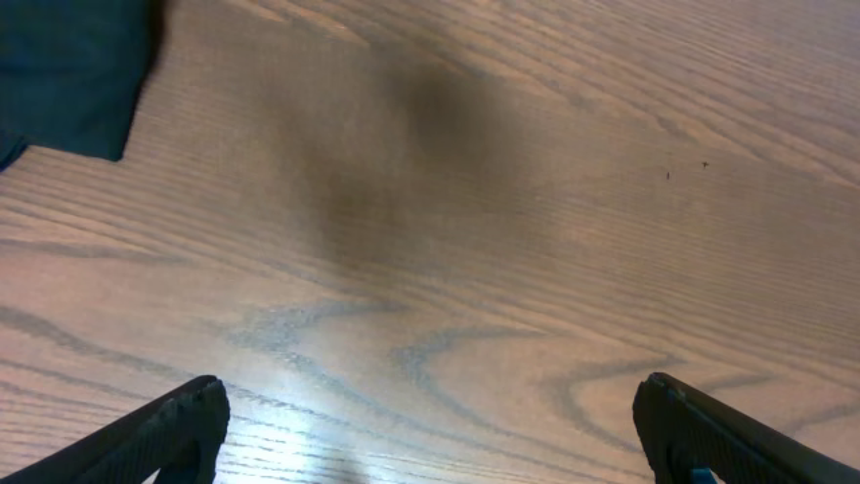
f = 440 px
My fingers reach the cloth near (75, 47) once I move 21.2cm to the left, 6.3cm up and 20.9cm forward.
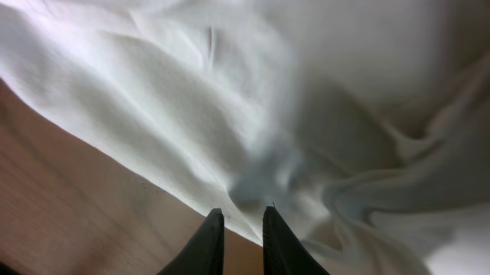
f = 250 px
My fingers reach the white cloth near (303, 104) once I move 2.1cm to the right, 4.6cm up and 1.1cm forward.
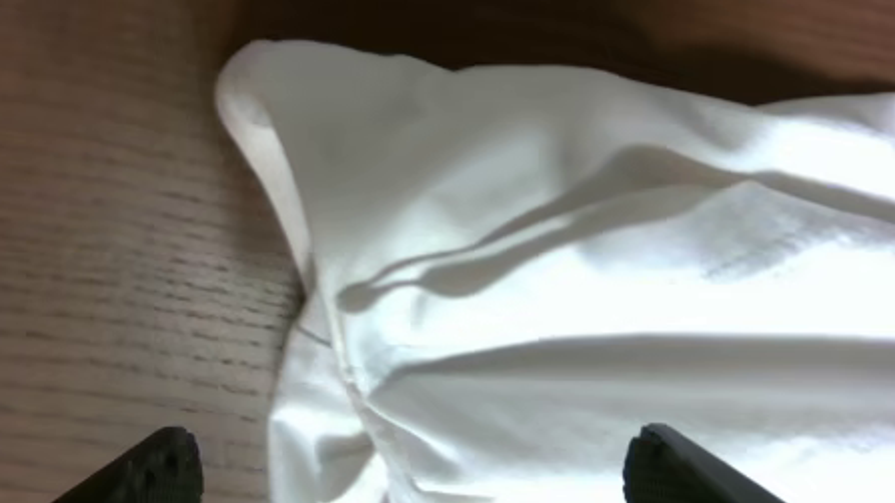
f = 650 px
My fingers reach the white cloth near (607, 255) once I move 4.1cm to the right, 0.8cm up and 4.9cm forward.
